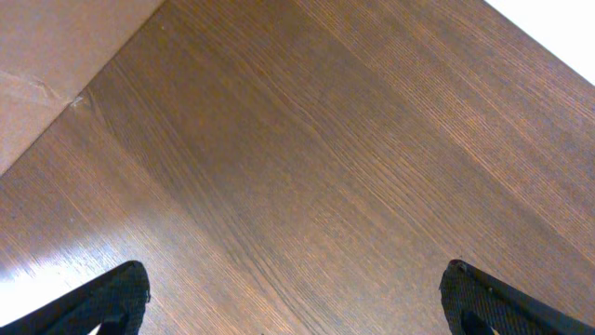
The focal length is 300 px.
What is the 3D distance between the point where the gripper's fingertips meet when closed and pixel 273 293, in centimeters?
28.1

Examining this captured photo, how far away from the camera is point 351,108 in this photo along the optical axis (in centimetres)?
36.2

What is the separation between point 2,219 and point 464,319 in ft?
1.75

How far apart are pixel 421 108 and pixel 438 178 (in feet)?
0.28

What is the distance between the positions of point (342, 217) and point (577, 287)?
10.29 inches

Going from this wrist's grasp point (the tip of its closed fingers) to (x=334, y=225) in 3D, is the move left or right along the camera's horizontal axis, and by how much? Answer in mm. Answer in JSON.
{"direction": "right", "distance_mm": 42}

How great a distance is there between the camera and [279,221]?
0.36 metres

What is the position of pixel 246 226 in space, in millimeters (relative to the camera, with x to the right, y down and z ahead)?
(-62, 70, 361)

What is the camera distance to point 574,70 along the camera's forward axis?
341mm

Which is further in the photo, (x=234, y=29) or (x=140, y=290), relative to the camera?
(x=234, y=29)

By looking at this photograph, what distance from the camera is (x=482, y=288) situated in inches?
2.97

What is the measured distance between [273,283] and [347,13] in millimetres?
339

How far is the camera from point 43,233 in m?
0.39

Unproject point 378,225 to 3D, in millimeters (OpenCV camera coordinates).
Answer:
(92, 66, 347)

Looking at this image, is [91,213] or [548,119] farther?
[91,213]

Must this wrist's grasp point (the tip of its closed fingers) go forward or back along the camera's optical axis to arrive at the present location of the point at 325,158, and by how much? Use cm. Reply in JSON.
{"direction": "forward", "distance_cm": 26.4}

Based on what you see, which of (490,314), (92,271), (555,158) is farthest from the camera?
(92,271)

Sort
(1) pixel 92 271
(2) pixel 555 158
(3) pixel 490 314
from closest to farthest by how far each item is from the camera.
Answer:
(3) pixel 490 314 < (2) pixel 555 158 < (1) pixel 92 271

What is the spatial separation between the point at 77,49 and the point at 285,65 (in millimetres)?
247

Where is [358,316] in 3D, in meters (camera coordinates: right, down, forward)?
(0.067, 0.168, 0.341)

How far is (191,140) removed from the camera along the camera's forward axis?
0.38 meters

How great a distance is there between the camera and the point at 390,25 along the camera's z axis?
1.201 feet

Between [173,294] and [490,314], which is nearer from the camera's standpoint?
[490,314]

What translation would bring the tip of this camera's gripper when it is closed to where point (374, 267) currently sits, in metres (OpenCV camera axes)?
(0.087, 0.079, 0.248)

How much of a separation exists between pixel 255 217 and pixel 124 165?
18.3cm

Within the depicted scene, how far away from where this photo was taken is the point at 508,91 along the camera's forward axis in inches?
13.64

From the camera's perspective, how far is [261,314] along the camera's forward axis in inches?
13.81
